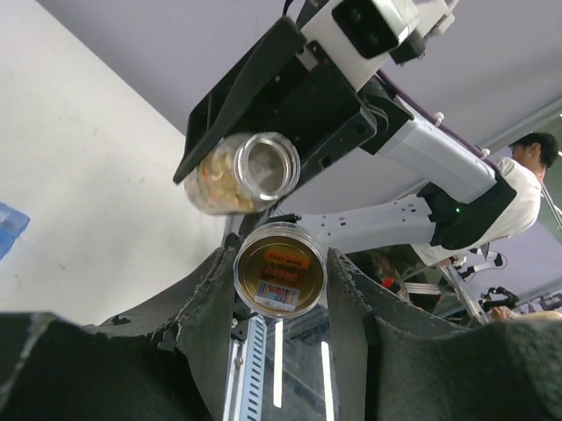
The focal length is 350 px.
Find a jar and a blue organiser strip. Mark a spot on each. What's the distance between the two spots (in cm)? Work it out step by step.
Jar: pixel (250, 170), depth ≈ 19.0 cm
Blue organiser strip: pixel (14, 223), depth ≈ 32.2 cm
Gap across the image ≈ 23.8 cm
Depth gap = 32.2 - 19.0 = 13.2 cm
Total distance = sqrt(gap across the image^2 + depth gap^2) = sqrt(23.8^2 + 13.2^2) = 27.2 cm
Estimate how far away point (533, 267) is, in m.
2.984
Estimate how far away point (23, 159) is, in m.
0.389
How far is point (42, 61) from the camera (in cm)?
49.3
